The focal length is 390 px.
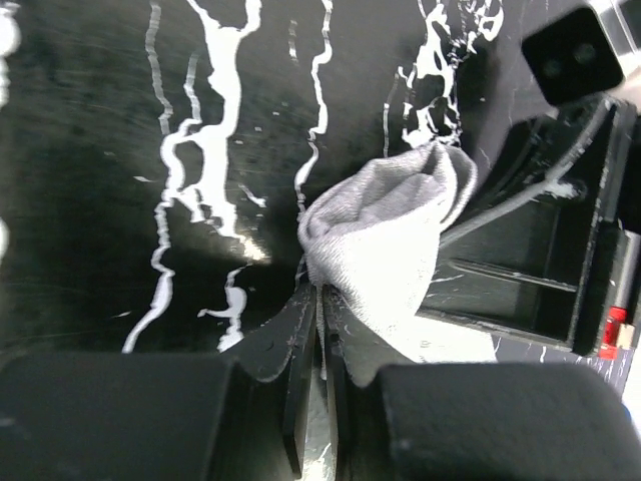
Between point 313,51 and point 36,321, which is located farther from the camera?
point 313,51

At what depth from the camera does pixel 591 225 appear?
145 mm

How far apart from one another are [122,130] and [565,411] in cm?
11.1

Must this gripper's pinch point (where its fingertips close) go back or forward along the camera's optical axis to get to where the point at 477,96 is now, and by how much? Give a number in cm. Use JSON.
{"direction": "forward", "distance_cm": 5.1}

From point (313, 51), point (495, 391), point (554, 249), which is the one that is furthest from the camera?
point (554, 249)

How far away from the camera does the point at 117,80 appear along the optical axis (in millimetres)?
100

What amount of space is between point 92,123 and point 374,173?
10.0 cm

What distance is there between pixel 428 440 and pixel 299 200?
0.376 feet

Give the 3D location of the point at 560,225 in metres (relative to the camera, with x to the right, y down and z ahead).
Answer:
(0.095, -0.007, 0.154)

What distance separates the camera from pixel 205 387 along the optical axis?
0.133ft

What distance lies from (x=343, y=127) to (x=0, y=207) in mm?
108

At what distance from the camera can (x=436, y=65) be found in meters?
0.175

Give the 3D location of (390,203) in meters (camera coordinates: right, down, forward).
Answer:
(0.025, -0.015, 0.145)

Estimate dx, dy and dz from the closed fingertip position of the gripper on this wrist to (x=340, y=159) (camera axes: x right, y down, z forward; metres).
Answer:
(0.009, -0.052, 0.002)

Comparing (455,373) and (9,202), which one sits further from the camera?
(9,202)

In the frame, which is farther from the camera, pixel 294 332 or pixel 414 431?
pixel 294 332

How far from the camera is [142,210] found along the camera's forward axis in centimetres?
11.0

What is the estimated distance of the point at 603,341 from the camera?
0.142m

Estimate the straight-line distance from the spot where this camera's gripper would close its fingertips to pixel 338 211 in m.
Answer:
0.033

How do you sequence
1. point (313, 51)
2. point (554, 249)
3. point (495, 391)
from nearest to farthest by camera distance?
point (495, 391) → point (313, 51) → point (554, 249)

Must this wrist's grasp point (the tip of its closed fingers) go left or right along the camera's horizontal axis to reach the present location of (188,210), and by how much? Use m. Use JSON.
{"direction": "left", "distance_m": 0.038}

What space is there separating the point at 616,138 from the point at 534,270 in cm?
5.7

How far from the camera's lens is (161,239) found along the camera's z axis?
0.114 m

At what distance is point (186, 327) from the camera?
12.5cm

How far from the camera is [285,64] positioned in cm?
12.8

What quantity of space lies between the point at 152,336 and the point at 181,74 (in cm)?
7.7

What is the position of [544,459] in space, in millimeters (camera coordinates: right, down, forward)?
(17, 16, 30)
